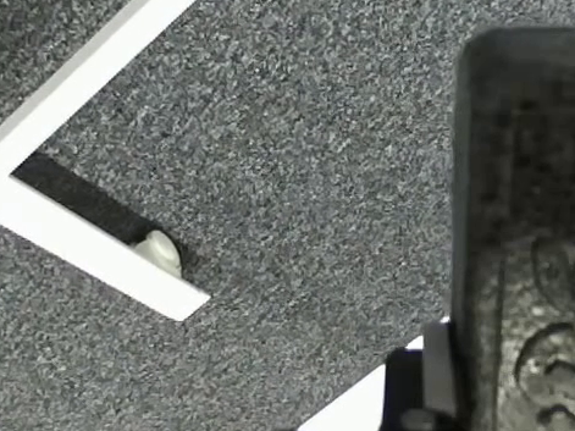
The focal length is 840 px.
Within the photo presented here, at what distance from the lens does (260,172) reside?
123.5 centimetres

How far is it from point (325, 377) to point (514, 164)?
1455 millimetres

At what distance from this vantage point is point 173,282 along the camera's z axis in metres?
1.204

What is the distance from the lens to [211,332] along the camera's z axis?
4.632 feet

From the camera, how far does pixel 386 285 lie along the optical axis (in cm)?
143.4

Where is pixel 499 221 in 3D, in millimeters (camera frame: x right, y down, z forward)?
(34, 1, 130)

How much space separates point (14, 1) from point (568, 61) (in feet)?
3.243

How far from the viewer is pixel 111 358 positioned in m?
1.398

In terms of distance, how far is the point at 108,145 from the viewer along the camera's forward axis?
3.805 feet

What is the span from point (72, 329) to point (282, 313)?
0.327m

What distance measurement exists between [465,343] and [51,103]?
2.788ft

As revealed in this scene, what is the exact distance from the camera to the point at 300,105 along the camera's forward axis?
118.0 centimetres

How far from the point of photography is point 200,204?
1.246m

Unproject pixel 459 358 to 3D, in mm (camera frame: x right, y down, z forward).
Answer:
(31, 25, 144)

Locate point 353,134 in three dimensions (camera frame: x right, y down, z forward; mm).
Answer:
(100, -117, 1229)

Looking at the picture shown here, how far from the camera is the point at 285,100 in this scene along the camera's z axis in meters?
1.172
